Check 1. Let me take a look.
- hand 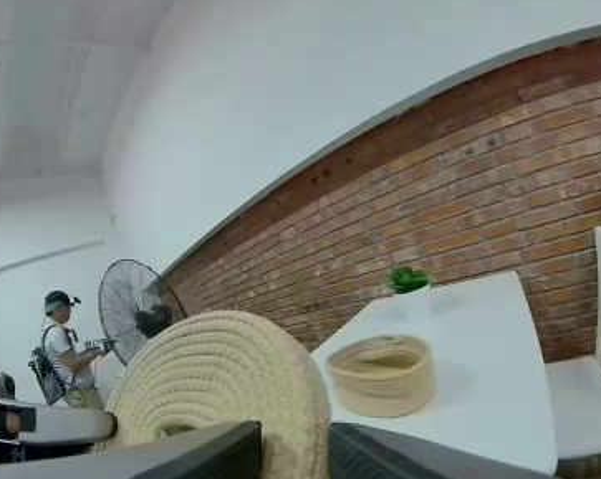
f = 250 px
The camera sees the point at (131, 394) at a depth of 136 millimetres.
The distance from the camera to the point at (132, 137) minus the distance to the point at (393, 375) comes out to 1787 millimetres.
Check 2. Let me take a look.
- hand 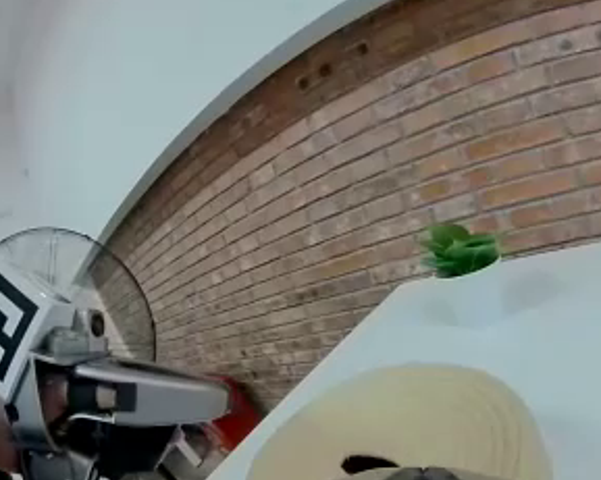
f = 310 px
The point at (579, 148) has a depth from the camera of 518 millimetres.
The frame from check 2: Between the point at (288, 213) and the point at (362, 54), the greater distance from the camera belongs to the point at (288, 213).
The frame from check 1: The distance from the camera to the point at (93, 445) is 127 millimetres.
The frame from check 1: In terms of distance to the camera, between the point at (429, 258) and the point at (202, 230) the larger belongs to the point at (202, 230).
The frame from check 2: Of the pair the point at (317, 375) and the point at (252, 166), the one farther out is the point at (252, 166).
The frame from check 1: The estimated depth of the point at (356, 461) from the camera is 67 millimetres.
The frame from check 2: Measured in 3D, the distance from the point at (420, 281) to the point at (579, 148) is 510 millimetres.
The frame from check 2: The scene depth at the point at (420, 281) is 787 millimetres.
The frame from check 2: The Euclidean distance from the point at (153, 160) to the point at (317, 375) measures 1060 millimetres.
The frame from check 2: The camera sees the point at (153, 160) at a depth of 1250 millimetres.
